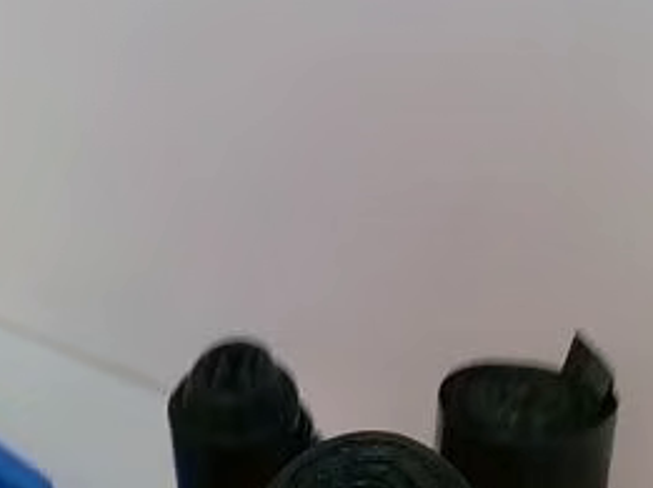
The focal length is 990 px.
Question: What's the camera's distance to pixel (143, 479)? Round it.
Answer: Approx. 0.48 m.

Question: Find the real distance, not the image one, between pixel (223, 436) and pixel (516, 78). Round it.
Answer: Approx. 0.17 m.

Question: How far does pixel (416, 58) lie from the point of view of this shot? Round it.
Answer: Approx. 0.37 m.

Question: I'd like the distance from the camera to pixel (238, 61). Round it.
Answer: Approx. 0.41 m.

